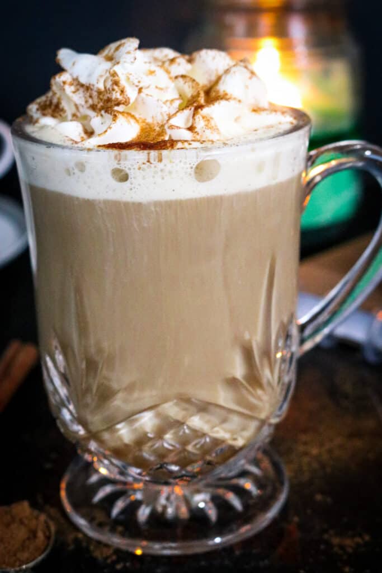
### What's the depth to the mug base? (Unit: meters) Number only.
0.328

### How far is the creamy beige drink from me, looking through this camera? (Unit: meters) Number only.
0.285

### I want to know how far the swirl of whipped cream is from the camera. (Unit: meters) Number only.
0.291

